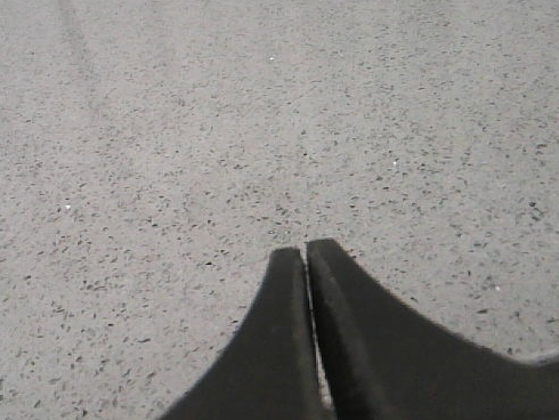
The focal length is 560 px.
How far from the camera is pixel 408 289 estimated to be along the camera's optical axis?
0.196 metres

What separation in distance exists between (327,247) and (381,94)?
0.204 meters

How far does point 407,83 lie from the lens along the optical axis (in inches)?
11.96

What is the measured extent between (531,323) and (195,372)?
104 millimetres

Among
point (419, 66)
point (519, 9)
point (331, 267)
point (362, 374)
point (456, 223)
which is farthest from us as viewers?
point (519, 9)

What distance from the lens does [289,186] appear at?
0.248 metres

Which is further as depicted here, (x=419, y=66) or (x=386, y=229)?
(x=419, y=66)

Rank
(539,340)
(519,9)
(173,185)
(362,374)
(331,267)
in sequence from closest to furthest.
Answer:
(362,374) → (331,267) → (539,340) → (173,185) → (519,9)

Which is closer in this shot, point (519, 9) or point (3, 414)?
point (3, 414)

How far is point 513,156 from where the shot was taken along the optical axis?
0.801 feet

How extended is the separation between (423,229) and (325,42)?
186mm

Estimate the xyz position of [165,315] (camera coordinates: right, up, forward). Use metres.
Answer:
(-0.040, -0.037, 0.201)

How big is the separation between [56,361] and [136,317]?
29 mm

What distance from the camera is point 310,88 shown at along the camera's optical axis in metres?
0.315

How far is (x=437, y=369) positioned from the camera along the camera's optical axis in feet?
0.226

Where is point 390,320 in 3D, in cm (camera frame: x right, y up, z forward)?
(1.6, -1.6, 8.3)

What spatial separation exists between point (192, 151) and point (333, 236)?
0.316 ft

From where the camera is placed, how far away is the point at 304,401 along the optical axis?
0.203ft

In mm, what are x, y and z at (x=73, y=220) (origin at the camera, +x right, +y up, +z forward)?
(-91, -5, 248)

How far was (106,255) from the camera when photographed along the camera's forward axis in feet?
0.750

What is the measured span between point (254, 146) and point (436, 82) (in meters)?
0.106

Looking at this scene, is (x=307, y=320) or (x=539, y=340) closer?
(x=307, y=320)

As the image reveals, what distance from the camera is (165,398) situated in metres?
0.175
